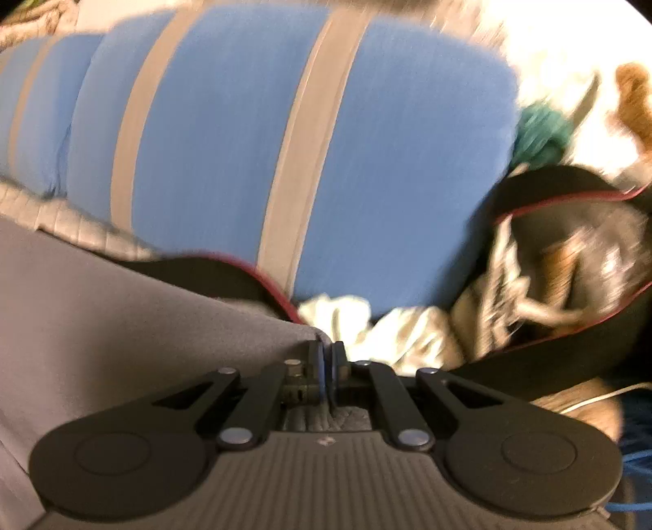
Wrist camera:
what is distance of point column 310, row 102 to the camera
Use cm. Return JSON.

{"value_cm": 23.8}

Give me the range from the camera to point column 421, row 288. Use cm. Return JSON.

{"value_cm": 27.2}

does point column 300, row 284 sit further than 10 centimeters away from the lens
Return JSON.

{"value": true}

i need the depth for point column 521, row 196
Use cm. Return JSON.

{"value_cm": 21.0}

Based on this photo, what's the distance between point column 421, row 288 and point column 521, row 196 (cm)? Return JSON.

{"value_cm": 12.7}

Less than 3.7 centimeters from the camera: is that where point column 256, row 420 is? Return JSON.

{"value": false}

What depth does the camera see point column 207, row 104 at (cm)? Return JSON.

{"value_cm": 25.0}

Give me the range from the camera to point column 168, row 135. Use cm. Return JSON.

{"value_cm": 26.4}

